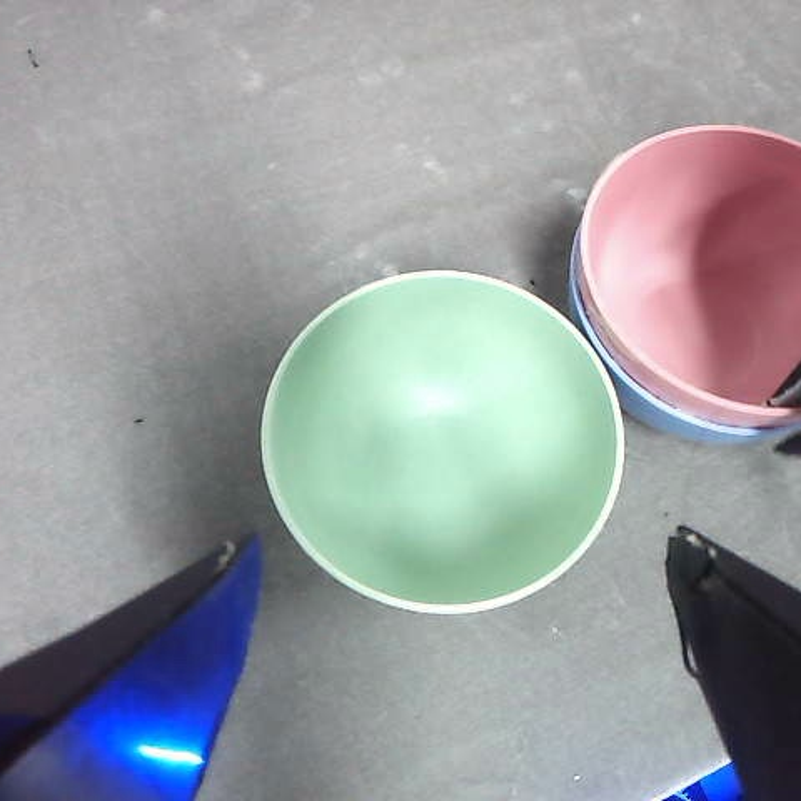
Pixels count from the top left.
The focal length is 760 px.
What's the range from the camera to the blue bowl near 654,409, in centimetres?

34.3 cm from the camera.

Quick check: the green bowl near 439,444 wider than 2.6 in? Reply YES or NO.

YES

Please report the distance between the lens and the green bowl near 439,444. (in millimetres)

Maybe 395 mm.

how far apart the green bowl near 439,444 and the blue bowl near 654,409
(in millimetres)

approx 113 mm

